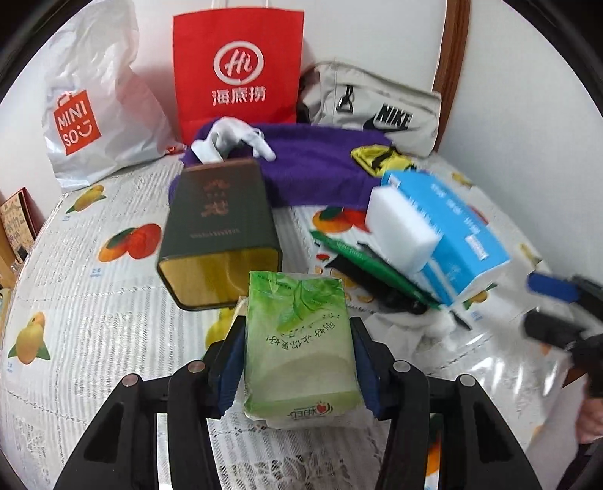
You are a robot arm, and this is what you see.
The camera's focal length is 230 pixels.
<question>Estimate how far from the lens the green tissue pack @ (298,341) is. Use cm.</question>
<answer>9.5 cm.</answer>
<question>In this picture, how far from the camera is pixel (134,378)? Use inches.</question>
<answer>2.3 in.</answer>
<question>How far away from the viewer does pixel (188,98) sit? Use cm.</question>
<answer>31.9 cm.</answer>
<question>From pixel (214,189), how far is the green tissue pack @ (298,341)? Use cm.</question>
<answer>13.1 cm.</answer>
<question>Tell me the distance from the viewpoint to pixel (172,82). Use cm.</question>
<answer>31.4 cm.</answer>
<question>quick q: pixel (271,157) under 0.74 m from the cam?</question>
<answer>Yes.</answer>
